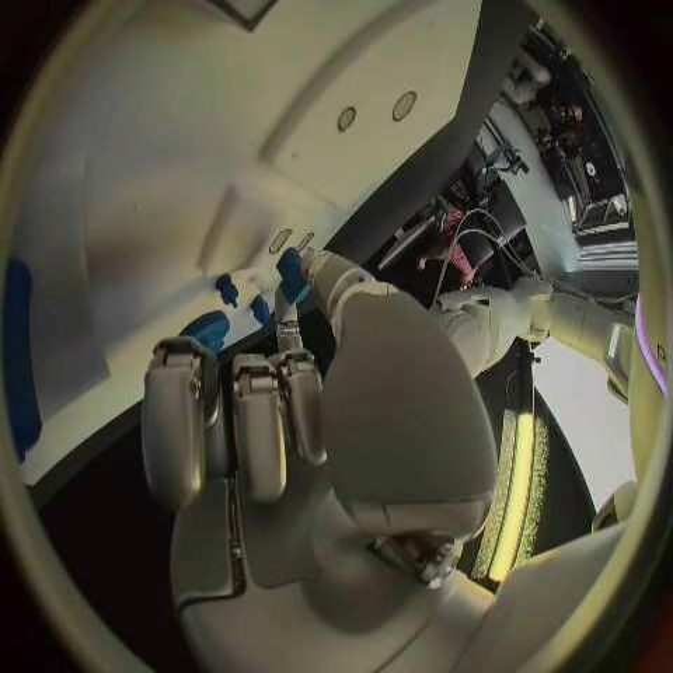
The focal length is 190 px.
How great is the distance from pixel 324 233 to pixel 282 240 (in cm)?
7.0

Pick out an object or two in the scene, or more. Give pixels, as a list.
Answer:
- peg (293, 274)

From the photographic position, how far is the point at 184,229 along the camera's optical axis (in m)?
0.070

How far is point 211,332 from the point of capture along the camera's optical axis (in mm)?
153

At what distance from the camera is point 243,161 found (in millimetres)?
67

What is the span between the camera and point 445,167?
0.902 feet

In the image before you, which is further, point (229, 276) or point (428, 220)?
point (428, 220)

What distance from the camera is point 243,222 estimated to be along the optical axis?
92 mm

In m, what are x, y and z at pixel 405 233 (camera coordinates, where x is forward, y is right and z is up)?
(1.344, 0.583, 0.654)

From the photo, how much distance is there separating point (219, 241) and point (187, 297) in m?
0.051

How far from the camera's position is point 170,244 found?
0.069 m

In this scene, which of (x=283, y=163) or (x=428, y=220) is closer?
(x=283, y=163)

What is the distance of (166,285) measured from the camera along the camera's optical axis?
0.085 meters

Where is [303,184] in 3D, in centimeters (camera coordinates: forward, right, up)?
(10.4, -1.8, 7.7)

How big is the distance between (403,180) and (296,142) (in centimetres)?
20.6

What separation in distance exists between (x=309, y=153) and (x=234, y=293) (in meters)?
0.097

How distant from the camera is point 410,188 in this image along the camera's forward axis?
25.9 cm

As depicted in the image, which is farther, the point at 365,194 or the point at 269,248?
the point at 365,194
